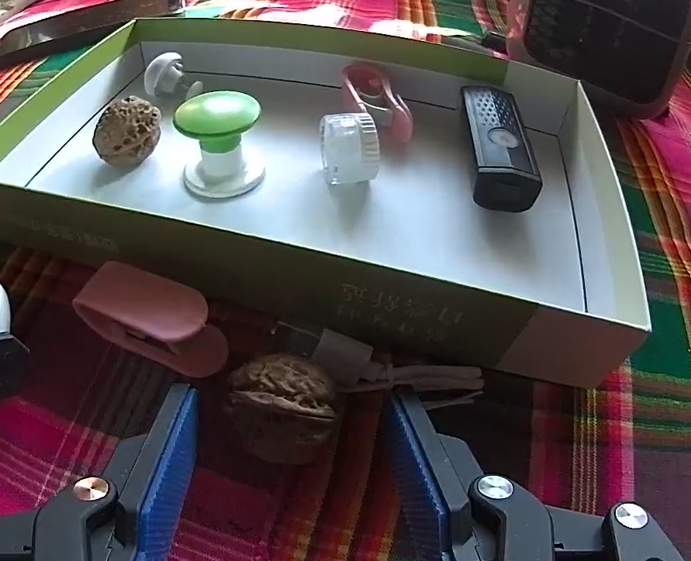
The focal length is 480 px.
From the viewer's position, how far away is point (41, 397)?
0.123m

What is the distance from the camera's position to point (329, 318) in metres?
0.139

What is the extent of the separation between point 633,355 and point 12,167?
25.8 cm

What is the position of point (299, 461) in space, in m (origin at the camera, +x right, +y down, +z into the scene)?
(-0.011, 0.045, 0.112)

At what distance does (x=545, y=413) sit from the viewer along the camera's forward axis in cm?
13.5

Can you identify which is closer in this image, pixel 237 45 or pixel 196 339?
pixel 196 339

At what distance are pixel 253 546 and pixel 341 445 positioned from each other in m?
0.037

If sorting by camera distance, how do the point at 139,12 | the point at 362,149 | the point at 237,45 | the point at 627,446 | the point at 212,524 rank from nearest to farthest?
the point at 212,524
the point at 627,446
the point at 362,149
the point at 237,45
the point at 139,12

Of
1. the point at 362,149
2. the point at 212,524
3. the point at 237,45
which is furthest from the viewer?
the point at 237,45

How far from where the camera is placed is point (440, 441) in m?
0.095

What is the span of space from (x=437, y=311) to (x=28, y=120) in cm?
18.4

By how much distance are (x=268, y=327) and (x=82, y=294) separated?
0.191 ft

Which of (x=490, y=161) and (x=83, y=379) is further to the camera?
(x=490, y=161)

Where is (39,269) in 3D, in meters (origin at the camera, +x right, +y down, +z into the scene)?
(-0.114, -0.004, 0.153)

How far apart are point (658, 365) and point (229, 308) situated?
0.155 m

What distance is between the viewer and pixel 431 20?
1.071ft

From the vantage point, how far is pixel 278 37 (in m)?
0.218

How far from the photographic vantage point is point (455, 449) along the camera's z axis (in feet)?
0.308

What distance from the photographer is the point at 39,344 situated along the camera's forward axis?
0.442 feet

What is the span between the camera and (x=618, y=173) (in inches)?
8.65

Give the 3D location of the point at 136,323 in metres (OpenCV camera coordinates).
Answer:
(-0.055, 0.012, 0.118)

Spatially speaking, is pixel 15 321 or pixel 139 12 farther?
pixel 139 12

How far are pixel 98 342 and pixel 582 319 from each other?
14.3 cm
